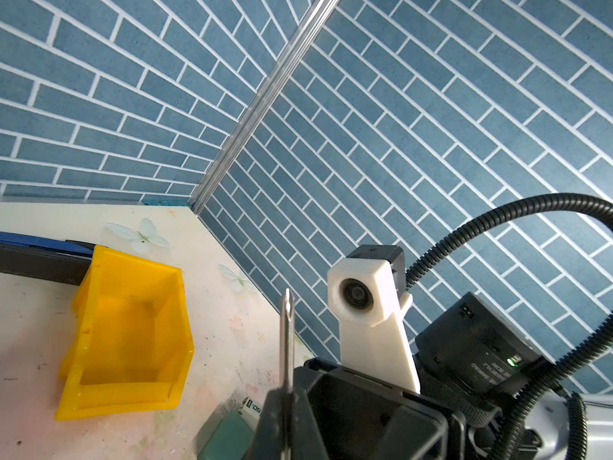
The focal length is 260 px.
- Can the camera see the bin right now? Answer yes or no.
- yes
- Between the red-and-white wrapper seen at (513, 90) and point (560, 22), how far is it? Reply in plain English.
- I don't see the red-and-white wrapper anywhere in the frame.
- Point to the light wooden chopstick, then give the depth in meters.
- I don't see the light wooden chopstick anywhere in the frame.
